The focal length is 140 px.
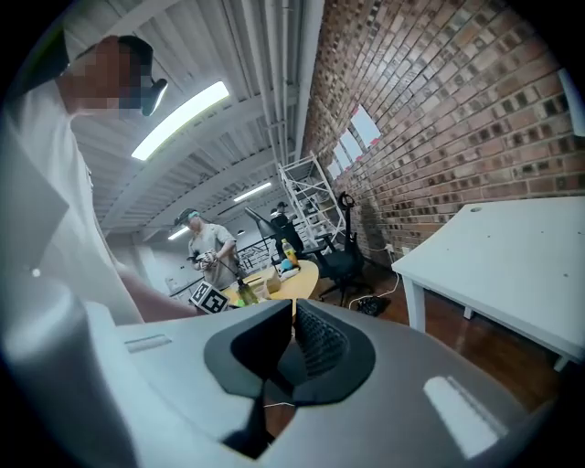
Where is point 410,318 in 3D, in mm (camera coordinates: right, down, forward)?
(498, 365, 421)

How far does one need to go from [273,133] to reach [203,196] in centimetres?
268.3

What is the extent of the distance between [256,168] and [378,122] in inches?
129.51

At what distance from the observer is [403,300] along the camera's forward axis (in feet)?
3.224

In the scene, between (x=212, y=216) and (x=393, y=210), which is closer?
(x=393, y=210)

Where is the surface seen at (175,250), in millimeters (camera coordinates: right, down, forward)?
(-4154, 654, 4013)

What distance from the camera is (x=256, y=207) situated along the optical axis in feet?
14.613

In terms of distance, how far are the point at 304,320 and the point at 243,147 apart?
11.933 feet

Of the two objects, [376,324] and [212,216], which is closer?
[376,324]

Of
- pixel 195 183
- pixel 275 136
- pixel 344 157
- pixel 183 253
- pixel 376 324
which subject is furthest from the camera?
pixel 183 253

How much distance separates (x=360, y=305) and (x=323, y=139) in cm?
203.2

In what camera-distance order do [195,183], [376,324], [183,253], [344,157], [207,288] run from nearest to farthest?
1. [376,324]
2. [207,288]
3. [344,157]
4. [195,183]
5. [183,253]

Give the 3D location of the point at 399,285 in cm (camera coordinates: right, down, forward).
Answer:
(110.4, 55.0, 116.8)

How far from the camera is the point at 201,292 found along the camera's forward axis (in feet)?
1.010

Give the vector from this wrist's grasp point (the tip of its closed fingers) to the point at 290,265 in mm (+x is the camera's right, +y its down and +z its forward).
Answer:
(-14, 178, 840)

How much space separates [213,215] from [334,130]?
14.726 feet

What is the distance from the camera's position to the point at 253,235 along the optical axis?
440.9 centimetres

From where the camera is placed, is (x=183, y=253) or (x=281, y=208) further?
(x=183, y=253)

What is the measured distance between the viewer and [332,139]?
56.87 inches

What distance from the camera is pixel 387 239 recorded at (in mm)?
1307

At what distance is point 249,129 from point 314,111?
1561 mm

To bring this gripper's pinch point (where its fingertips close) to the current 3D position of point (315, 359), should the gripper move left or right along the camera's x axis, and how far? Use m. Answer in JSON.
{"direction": "right", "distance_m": 0.023}

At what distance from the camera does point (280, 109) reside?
1651 millimetres

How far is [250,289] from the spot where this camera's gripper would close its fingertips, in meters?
0.567

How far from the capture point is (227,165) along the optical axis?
3.264 m

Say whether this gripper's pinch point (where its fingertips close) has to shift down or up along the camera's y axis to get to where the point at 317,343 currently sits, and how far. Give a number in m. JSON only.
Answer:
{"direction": "down", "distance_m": 0.020}

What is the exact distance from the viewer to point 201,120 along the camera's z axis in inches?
58.09
